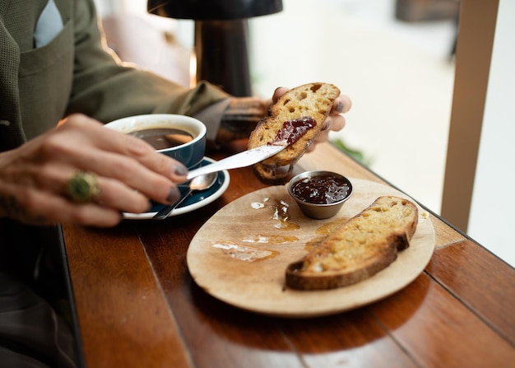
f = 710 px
<question>the camera and the small metal bowl less than 0.3 m apart?</question>
<answer>no</answer>
<question>the camera and the blue ceramic coffee cup seen at <168, 135> less than 0.37 m apart?</question>
<answer>no</answer>
<question>the camera and the toasted bread slice seen at <357, 247> less than 0.39 m apart?</question>
<answer>no</answer>
